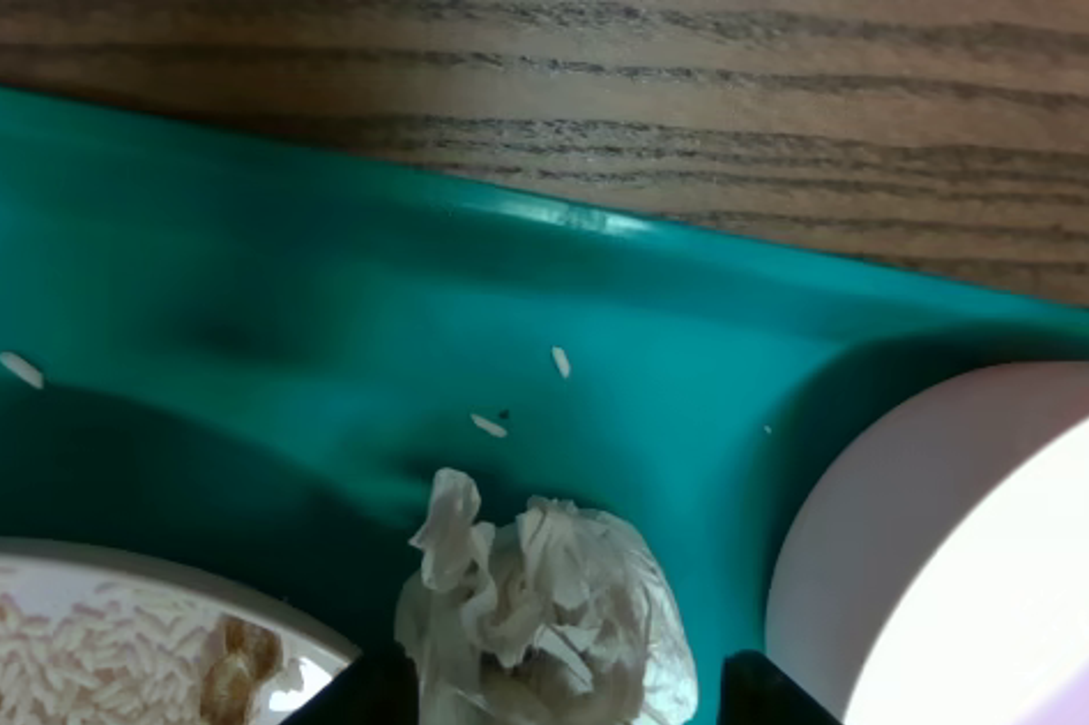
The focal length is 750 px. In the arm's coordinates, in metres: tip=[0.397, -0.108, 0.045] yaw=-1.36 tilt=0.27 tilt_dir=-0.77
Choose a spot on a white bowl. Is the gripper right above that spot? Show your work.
White bowl: pixel (1037, 599)
Going straight down, the gripper lands at: (522, 564)
Offset right in the picture: about 0.121 m
Offset up in the picture: about -0.029 m
Picture right, in the arm's axes = (cos(yaw), sin(yaw)) = (cos(-1.36), sin(-1.36)) = (0.209, -0.978)
Picture up, in the arm's axes = (-sin(yaw), cos(yaw)) = (0.978, 0.209)
Move = offset right * picture right + offset up * picture up = 0.121 * (0.209, -0.978) + (-0.029) * (0.978, 0.209) = (-0.003, -0.124) m
Goal = tip + move = (0.397, -0.108) + (-0.003, -0.124) = (0.394, -0.232) m
Distance to move = sqrt((-0.003)^2 + (-0.124)^2) = 0.124 m
Lined up (within 0.02 m)? 0.124 >= 0.02, so no
